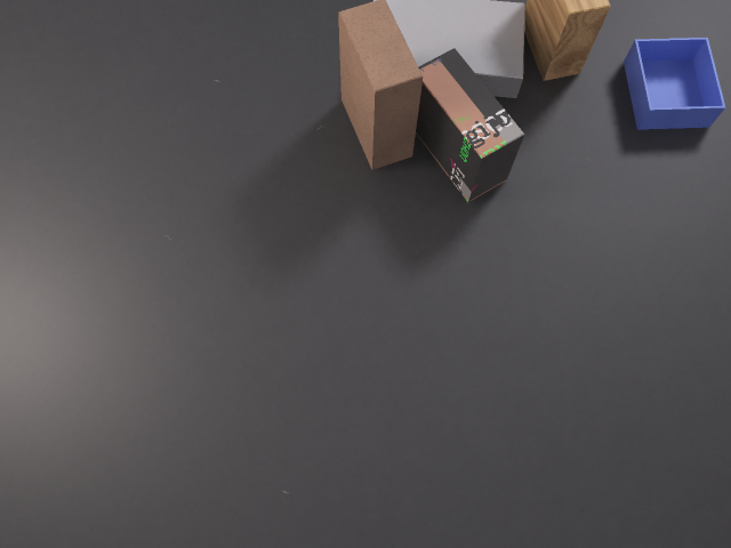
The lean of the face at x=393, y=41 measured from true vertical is 90°.
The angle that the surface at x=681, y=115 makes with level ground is 90°.
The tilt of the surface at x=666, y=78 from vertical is 90°.
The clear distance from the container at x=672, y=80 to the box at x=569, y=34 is 4.1 centimeters.
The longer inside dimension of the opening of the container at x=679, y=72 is 6.6 centimeters.
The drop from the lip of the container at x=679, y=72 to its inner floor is 2.8 centimeters.
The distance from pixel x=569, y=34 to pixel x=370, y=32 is 17.2 centimeters.
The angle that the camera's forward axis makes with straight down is 21°.
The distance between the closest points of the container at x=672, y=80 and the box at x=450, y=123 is 12.4 centimeters.
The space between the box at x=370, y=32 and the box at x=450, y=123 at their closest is 0.9 centimeters.
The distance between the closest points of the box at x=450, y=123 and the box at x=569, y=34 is 8.4 centimeters.
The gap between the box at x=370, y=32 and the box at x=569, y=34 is 13.5 centimeters.
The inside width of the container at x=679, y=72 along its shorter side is 5.8 centimeters.
